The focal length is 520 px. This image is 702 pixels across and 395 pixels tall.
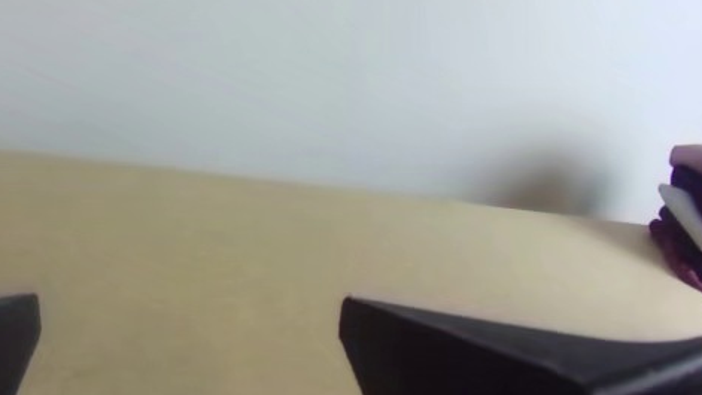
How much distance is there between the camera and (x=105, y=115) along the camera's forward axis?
602 millimetres

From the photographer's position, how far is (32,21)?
520mm

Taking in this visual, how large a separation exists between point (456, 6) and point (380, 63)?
0.473ft

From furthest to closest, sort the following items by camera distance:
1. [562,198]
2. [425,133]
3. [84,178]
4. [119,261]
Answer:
1. [562,198]
2. [425,133]
3. [84,178]
4. [119,261]

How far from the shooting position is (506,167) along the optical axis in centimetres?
84.0

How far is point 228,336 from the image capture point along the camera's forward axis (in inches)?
12.29

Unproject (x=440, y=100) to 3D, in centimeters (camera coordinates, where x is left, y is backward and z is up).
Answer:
(-13.7, -74.9, 13.9)

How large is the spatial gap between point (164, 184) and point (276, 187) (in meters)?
0.125

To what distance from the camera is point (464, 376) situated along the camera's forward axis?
0.240 feet

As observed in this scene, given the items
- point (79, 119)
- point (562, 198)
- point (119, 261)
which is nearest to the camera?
point (119, 261)

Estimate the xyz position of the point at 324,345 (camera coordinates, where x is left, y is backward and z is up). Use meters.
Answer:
(0.014, -0.330, -0.096)

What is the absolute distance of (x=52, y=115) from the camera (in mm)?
577

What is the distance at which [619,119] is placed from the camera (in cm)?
89.2

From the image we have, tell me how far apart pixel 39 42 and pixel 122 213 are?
30.2cm

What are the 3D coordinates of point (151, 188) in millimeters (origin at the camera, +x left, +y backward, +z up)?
(197, -483, 9)

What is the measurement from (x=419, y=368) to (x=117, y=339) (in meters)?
0.249

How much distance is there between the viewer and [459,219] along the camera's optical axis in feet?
2.004

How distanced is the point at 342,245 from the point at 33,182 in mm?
301

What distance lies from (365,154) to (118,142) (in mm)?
347

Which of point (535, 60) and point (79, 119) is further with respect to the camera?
point (535, 60)

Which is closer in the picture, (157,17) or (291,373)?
(291,373)

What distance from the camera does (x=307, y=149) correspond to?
0.713 metres
